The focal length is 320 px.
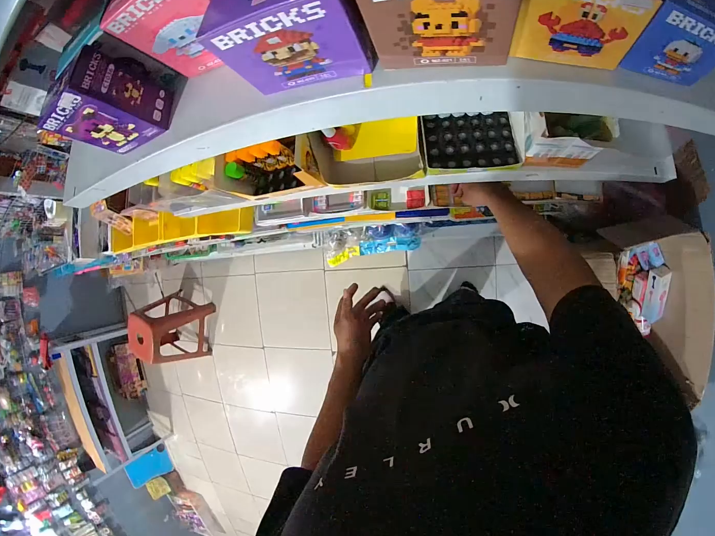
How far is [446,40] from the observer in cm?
13.7

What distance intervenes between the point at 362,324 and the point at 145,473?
8.684ft

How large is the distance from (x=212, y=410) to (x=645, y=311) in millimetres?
2321

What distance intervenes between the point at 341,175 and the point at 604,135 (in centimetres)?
34.6

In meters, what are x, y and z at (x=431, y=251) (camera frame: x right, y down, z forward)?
(0.320, -0.074, 1.351)

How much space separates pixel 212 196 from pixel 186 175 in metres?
0.060

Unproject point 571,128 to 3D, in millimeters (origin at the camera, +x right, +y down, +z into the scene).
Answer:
(216, -146, 248)

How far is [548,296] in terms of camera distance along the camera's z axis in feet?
1.113

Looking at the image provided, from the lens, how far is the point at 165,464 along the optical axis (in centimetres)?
190.6

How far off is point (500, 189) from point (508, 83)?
1.246ft

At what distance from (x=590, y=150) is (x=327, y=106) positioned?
0.309 meters

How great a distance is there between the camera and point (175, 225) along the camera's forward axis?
2.776 feet

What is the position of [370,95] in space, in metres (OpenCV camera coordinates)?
(0.006, -0.113, 0.187)

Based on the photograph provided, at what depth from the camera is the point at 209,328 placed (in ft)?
5.760

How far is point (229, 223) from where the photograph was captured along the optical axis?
85.8 centimetres

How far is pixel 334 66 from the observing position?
0.166 metres

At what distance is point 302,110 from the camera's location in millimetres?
205

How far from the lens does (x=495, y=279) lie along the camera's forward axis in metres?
1.306
